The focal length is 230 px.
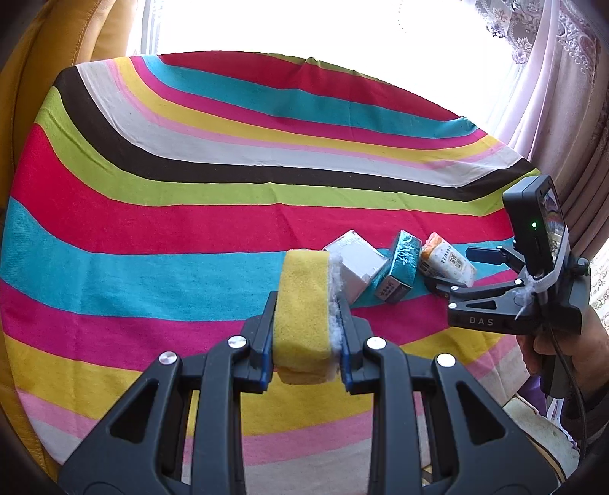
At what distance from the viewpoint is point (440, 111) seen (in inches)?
19.37

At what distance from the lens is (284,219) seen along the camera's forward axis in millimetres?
245

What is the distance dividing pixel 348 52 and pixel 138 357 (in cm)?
62.7

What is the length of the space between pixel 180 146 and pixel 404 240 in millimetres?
310

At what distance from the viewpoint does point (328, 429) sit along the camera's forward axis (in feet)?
0.399

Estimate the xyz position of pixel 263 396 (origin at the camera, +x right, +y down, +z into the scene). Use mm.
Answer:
(-29, 103, 131)

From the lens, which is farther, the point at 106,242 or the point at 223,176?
the point at 223,176

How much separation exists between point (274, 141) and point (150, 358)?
347 mm

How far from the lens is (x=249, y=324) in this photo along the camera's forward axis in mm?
91

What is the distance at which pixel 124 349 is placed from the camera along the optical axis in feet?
0.397

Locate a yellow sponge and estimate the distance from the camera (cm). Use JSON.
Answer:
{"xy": [303, 316], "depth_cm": 9.3}

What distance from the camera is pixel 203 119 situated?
322 mm

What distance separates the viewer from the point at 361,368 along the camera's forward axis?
7.0 cm

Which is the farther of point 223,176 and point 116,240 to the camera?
point 223,176

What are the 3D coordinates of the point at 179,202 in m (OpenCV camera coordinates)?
(-0.139, -0.043, 0.228)

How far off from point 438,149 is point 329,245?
483 mm

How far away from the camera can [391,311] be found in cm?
19.6

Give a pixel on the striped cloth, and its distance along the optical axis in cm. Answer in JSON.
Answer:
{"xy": [152, 229], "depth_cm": 19.7}

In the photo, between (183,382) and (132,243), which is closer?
(183,382)
